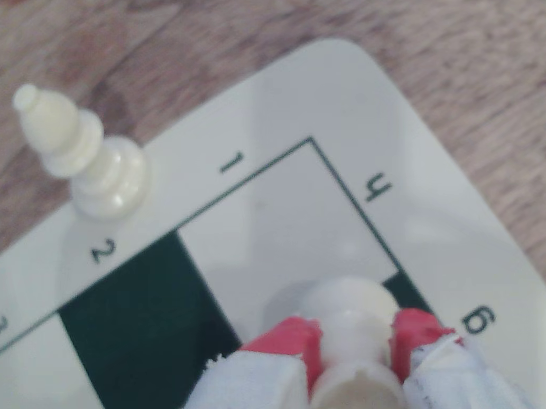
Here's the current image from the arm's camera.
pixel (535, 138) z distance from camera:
14.0 centimetres
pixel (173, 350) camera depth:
14.2 centimetres
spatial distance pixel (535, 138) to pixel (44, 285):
12.4 centimetres
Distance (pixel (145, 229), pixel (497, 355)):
8.5 centimetres
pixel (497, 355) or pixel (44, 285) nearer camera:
pixel (497, 355)
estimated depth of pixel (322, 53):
15.8 centimetres
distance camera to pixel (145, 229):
15.3 centimetres
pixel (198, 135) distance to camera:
15.8 centimetres
